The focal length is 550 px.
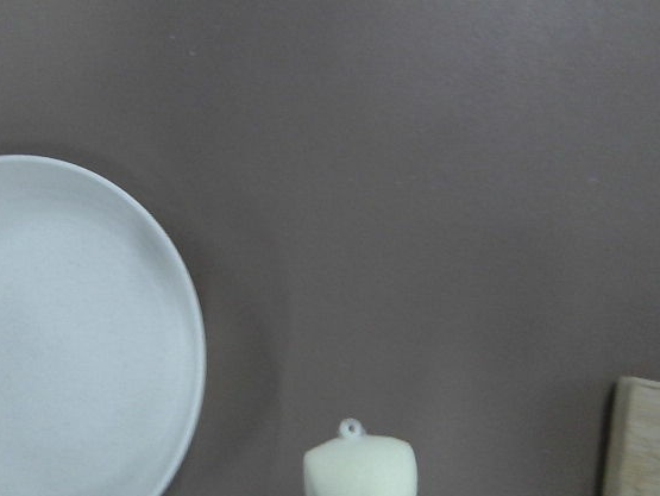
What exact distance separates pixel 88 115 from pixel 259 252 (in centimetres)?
12.2

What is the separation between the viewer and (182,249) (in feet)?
0.951

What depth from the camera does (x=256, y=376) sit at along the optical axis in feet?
0.929

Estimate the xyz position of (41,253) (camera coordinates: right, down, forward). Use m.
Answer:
(-0.156, 0.003, 0.293)

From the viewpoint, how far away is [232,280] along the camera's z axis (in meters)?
0.287

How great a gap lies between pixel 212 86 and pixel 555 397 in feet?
0.778

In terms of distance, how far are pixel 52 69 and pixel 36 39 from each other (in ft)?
0.067

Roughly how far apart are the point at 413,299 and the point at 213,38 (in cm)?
17.5

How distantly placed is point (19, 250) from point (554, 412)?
28.9cm

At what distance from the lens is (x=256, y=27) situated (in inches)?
11.58

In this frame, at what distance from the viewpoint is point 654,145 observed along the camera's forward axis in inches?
10.78

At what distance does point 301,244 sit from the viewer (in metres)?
0.285

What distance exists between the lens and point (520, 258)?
276 mm

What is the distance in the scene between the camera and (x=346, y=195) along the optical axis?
285mm

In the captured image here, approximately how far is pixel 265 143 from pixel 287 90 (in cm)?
3.0

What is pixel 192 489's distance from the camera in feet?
0.926

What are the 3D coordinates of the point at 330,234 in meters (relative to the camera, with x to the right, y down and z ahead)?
(0.000, -0.007, 0.285)

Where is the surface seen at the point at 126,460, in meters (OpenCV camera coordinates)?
(-0.104, 0.109, 0.281)
